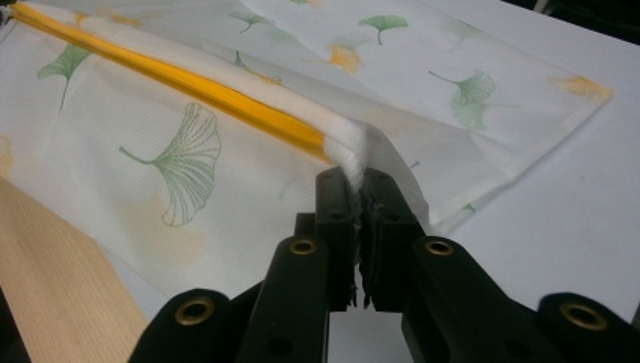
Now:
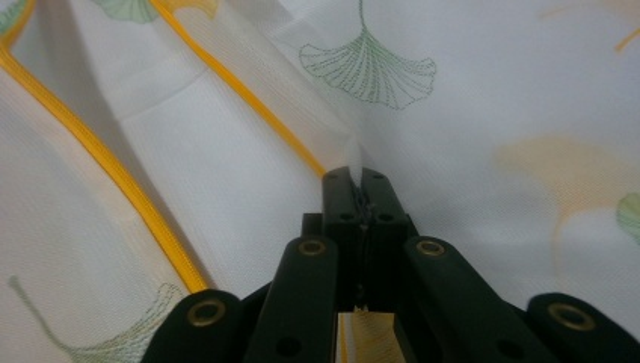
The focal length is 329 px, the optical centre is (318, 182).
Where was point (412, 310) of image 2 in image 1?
on the gripper
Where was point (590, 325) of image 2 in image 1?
on the gripper
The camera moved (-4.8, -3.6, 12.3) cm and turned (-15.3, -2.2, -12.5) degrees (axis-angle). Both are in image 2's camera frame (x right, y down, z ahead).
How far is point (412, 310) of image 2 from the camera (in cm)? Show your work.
In image 1: it moves with the camera, so can't triangulate
Depth ~ 7.0 cm
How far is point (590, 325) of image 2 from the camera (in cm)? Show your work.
In image 1: it moves with the camera, so can't triangulate
Depth ~ 5.4 cm
